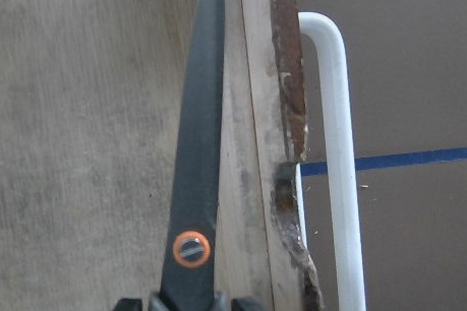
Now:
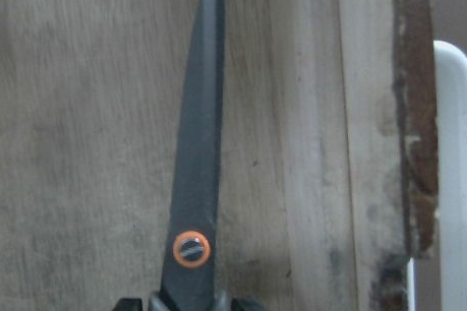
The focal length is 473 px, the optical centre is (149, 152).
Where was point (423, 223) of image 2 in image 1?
[296, 135]
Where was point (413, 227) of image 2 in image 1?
[289, 138]
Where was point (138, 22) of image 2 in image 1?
[93, 4]
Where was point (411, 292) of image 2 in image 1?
[300, 198]
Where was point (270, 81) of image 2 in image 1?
hidden
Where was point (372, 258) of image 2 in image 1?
[270, 173]
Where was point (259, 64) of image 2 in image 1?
[189, 38]
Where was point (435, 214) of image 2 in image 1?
[305, 129]
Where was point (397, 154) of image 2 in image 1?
[277, 88]
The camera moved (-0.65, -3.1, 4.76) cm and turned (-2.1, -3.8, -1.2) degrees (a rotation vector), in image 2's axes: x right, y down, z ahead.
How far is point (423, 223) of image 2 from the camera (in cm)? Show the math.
In image 1: (296, 135)
Lens distortion: small
Without the rotation = (296, 135) rotated by (2.1, 3.8, 1.2) degrees = (332, 121)
Parallax in y = 121 - 223 = -102 px
Pixels from centre = 121 - 152 = -31 px
Depth = (focal length * move down - pixels from centre * move ahead) / parallax = (473 * (-3.1) - (-31) * 4.76) / (-102) = (-1466.3 - (-147.56)) / (-102) = -1318.74 / (-102) = 12.9 cm
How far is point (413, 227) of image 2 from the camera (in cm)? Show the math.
In image 1: (289, 138)
Lens distortion: small
Without the rotation = (289, 138) rotated by (2.1, 3.8, 1.2) degrees = (325, 123)
Parallax in y = 123 - 227 = -104 px
Pixels from centre = 123 - 152 = -29 px
Depth = (focal length * move down - pixels from centre * move ahead) / parallax = (473 * (-3.1) - (-29) * 4.76) / (-104) = (-1466.3 - (-138.04)) / (-104) = -1328.26 / (-104) = 12.8 cm
